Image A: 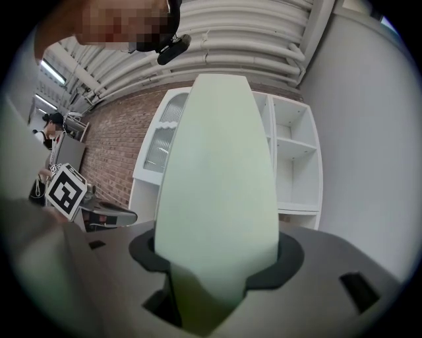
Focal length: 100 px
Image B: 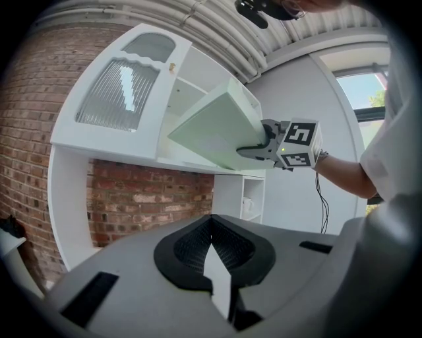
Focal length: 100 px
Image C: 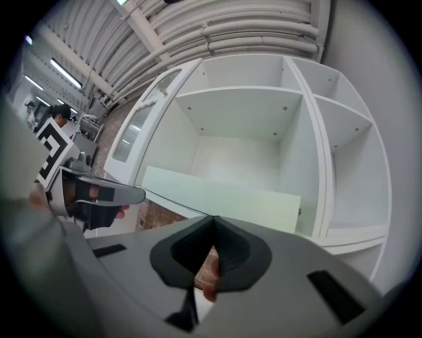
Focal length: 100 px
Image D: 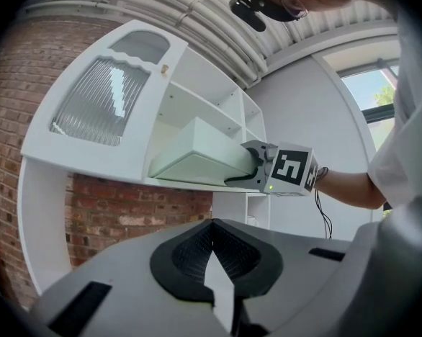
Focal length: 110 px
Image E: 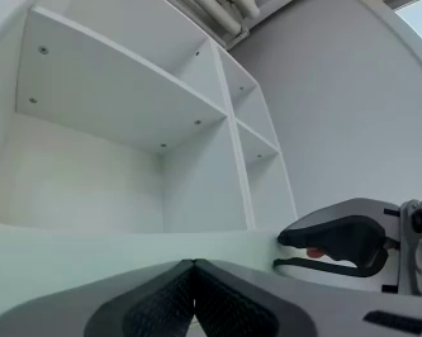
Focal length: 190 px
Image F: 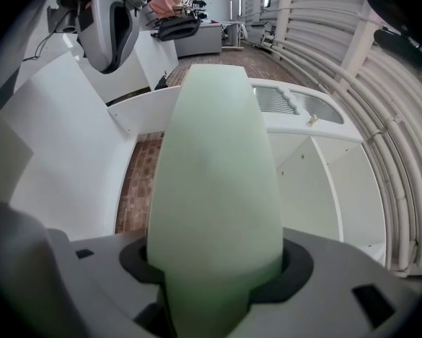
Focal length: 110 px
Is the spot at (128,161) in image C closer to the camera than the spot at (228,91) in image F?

no

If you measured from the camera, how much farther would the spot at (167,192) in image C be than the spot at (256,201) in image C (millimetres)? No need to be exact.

54

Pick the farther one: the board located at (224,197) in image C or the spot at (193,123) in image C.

spot at (193,123) in image C

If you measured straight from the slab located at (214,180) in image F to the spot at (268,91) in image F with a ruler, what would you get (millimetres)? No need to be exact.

434

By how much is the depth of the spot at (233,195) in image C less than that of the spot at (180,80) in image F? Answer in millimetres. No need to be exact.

915

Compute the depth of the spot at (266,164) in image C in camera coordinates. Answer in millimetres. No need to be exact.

382

